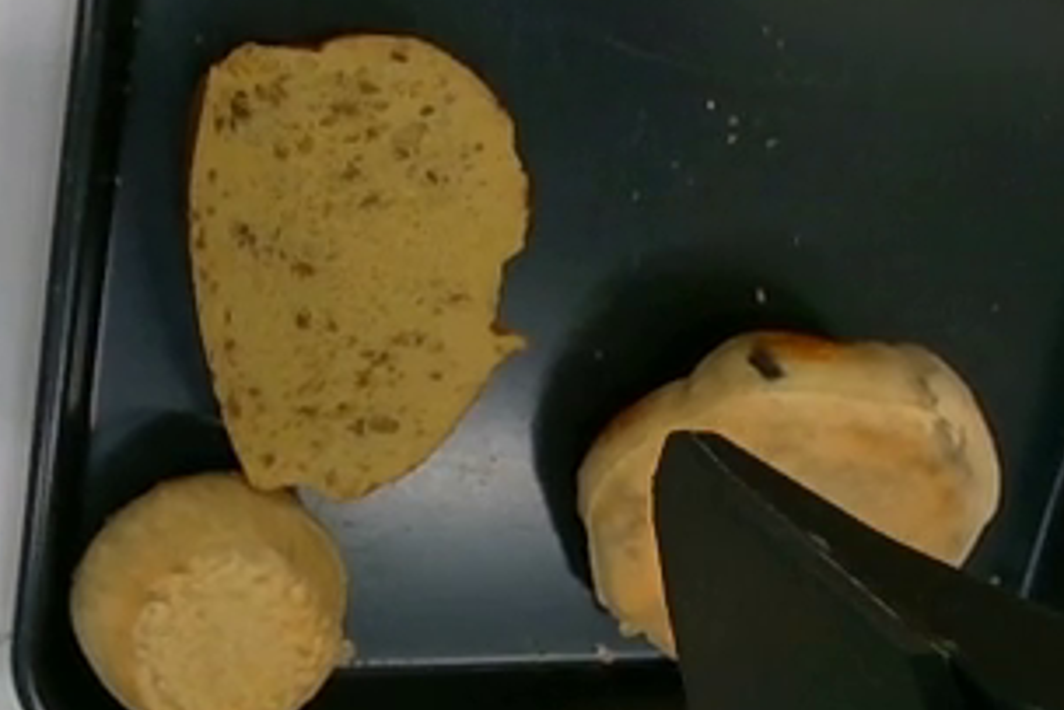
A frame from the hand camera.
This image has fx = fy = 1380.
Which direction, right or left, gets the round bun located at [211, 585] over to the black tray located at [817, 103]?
right
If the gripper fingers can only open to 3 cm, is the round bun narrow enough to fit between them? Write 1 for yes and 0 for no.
0
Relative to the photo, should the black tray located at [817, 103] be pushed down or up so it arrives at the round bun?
down
